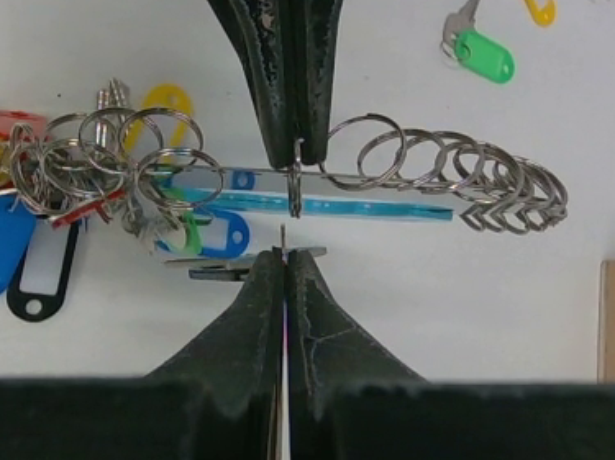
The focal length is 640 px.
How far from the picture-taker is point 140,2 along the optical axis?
0.905 feet

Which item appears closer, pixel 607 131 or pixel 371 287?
pixel 371 287

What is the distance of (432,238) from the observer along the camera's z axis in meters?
0.357

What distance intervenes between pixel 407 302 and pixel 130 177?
0.219 m

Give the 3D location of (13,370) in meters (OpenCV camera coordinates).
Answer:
(-0.116, 0.056, 0.253)

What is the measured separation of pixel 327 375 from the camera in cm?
8.0

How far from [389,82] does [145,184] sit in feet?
0.684

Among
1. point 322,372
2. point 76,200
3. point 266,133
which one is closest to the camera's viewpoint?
point 322,372

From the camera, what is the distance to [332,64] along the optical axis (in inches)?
5.16

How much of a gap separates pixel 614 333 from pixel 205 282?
0.276 metres

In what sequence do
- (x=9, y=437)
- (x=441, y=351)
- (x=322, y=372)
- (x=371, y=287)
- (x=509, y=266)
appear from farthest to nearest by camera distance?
(x=509, y=266), (x=441, y=351), (x=371, y=287), (x=322, y=372), (x=9, y=437)

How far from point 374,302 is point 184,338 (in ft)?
0.341

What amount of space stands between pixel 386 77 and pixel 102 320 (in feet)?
0.625

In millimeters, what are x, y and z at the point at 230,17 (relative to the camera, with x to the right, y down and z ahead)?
(-17, -48, 141)

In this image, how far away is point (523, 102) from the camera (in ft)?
1.294

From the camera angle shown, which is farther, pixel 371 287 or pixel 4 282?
pixel 371 287

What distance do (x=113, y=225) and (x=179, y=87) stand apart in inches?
2.69

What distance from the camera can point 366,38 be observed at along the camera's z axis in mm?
336

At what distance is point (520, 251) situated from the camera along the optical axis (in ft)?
1.284

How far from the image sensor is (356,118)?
0.326m

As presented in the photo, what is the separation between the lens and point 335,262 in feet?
1.071

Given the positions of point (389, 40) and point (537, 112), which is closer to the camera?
point (389, 40)

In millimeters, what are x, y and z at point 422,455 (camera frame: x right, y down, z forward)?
(6, 11, 32)
